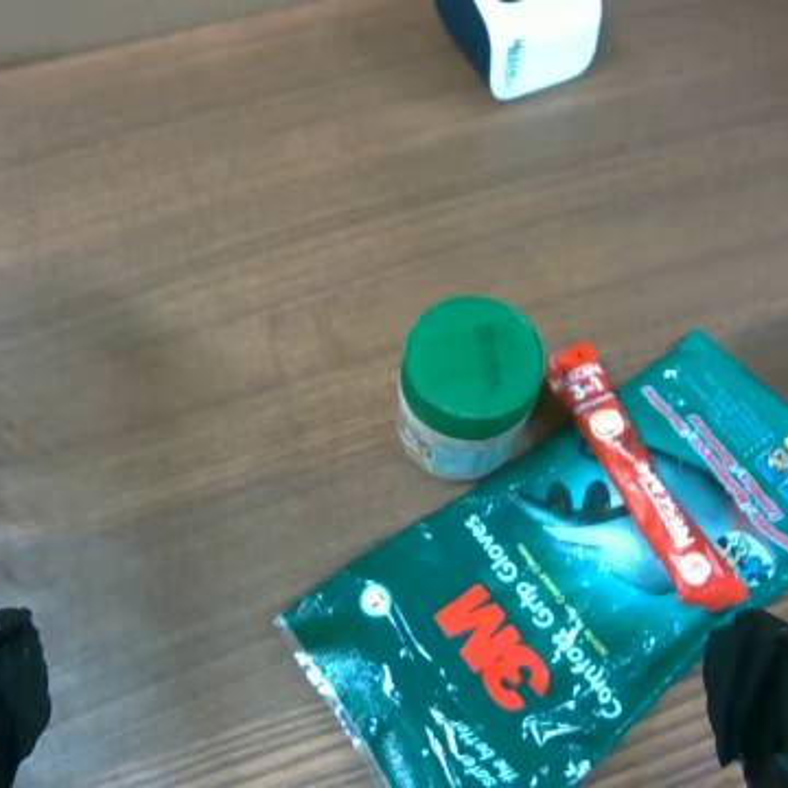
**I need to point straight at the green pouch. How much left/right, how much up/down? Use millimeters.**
right 51mm / down 193mm

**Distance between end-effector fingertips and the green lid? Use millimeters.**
around 240mm

